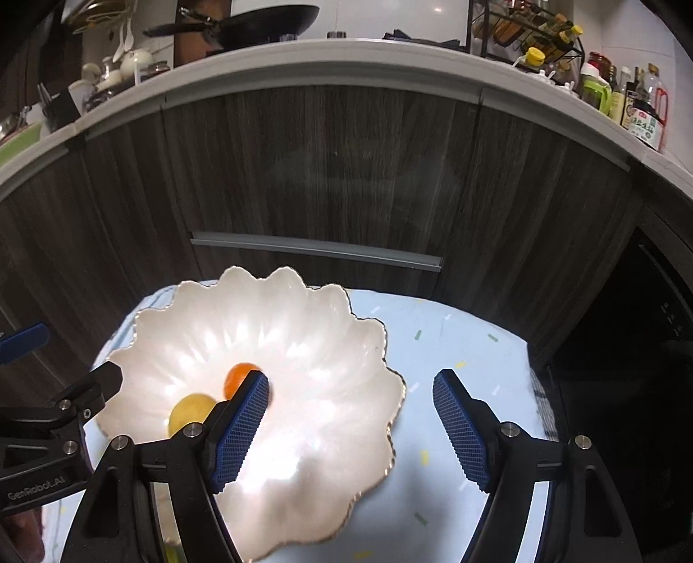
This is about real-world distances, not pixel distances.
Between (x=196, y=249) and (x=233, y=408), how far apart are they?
0.650 m

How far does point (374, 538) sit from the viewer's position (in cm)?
15.5

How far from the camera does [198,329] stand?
0.282 m

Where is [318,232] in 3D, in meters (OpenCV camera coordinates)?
(-0.055, -0.098, 0.546)

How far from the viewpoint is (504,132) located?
0.351m

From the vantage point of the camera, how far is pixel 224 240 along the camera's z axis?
0.590 meters

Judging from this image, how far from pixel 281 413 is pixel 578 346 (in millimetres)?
684

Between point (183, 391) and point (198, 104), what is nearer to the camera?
point (183, 391)

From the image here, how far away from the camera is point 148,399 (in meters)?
0.214

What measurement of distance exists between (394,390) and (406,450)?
0.075m

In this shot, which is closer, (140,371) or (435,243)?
(140,371)

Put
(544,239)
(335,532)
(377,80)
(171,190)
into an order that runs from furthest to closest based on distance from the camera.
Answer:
(171,190) → (544,239) → (377,80) → (335,532)

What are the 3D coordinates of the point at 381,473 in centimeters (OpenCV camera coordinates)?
(2.3, 12.6, 15.0)

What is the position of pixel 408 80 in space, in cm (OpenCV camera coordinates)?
(9.2, -30.7, 33.5)

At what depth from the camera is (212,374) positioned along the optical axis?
268mm

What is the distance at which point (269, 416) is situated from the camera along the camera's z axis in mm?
237

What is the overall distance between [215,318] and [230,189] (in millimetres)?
325

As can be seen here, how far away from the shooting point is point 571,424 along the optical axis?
0.442m

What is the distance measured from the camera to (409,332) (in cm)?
32.6

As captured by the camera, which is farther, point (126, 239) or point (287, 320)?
point (126, 239)

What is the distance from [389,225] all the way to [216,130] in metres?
0.380

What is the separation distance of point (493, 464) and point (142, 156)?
0.739 m

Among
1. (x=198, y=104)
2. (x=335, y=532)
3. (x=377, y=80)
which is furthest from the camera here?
(x=198, y=104)
